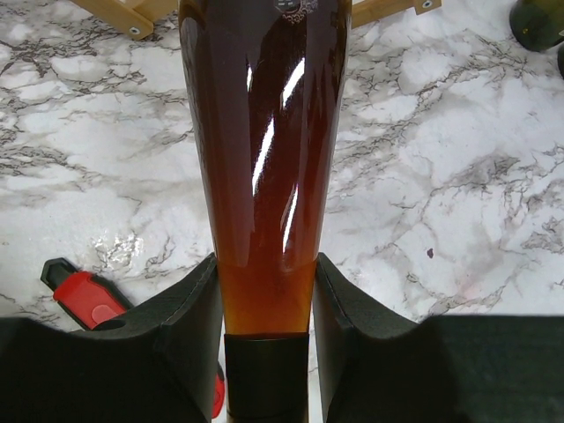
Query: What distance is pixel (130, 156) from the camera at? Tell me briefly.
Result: Approximately 27.4 centimeters.
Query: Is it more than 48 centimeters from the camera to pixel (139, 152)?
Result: No
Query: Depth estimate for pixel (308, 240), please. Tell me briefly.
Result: Estimated at 12.1 centimeters.
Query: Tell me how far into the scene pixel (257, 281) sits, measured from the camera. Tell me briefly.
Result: About 11.7 centimeters.
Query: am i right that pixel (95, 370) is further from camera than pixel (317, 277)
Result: No
